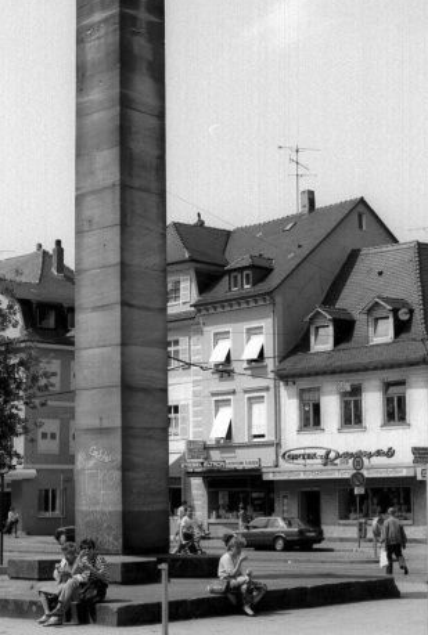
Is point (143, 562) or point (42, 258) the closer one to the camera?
point (143, 562)

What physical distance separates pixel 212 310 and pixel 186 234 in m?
5.69

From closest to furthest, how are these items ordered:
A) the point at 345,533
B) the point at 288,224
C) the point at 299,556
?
the point at 299,556
the point at 345,533
the point at 288,224

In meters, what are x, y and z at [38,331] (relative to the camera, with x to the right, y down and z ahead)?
(-9.27, 0.73, 66.77)

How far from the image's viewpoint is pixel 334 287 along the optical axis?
56724mm

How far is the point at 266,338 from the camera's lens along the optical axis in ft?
181

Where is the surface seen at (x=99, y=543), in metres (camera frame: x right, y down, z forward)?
(-2.00, 3.92, 22.12)

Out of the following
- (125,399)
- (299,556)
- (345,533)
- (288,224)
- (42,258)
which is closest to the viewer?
(125,399)

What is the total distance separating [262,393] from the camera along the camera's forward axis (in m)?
55.2

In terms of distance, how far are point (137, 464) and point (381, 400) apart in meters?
29.2

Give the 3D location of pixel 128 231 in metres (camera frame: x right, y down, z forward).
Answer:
(-1.53, -1.53, 22.52)

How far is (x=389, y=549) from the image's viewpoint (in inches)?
1184

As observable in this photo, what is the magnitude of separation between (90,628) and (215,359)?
40.0 m

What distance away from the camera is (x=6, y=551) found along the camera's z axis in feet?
149

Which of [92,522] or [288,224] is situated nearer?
[92,522]

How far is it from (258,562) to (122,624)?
20759 millimetres

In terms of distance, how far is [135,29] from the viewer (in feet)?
75.6

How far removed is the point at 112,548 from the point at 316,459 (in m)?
31.0

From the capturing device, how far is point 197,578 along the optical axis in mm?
22289

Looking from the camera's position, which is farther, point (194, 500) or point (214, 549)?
point (194, 500)

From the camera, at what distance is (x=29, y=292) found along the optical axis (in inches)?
2676

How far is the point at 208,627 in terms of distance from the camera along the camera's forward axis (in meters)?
17.2

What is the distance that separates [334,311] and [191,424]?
31.0ft
